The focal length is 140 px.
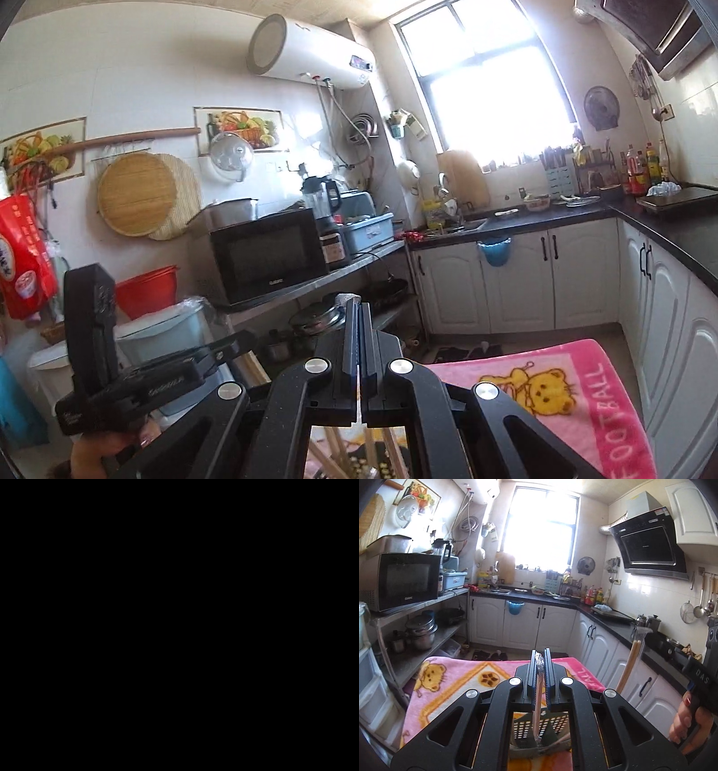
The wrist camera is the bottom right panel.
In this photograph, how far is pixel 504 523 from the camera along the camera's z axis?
5.485ft

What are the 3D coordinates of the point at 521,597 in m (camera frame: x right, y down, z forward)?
(-0.179, -0.263, 1.475)

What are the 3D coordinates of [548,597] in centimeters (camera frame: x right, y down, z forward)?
(13.6, -31.6, 174.1)

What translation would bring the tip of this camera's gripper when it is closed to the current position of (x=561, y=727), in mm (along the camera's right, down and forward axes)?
(61, 245, 156)

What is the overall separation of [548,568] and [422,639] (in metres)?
1.883

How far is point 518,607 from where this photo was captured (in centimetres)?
142.3

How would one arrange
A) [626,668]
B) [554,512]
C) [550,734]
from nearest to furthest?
1. [626,668]
2. [550,734]
3. [554,512]

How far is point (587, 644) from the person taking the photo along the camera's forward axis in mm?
1268

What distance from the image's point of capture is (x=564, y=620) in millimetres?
1610

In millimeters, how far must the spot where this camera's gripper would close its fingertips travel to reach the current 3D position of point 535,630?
1492

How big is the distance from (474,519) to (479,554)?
1.639ft

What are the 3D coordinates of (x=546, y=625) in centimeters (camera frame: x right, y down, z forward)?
(10.1, 2.9, 161.1)

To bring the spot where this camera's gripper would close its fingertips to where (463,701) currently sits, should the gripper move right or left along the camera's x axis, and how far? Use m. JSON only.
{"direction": "left", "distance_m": 0.040}

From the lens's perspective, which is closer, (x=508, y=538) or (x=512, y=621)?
(x=512, y=621)

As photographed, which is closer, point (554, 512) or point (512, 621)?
point (512, 621)

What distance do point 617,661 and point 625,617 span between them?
0.646m

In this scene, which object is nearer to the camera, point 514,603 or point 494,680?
point 494,680

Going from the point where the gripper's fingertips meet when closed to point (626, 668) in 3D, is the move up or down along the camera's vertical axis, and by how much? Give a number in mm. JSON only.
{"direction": "down", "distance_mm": 25}

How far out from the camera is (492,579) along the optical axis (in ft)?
5.509

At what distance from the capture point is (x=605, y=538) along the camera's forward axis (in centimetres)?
182.2

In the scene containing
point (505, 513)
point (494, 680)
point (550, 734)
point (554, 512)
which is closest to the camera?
point (550, 734)

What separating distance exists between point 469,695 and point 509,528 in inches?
91.91

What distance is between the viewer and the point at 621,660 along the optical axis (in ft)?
2.468

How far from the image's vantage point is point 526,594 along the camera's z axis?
1691 mm

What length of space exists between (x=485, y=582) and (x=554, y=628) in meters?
1.083

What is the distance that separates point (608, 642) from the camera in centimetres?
93.6

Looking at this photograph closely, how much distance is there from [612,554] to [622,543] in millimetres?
609
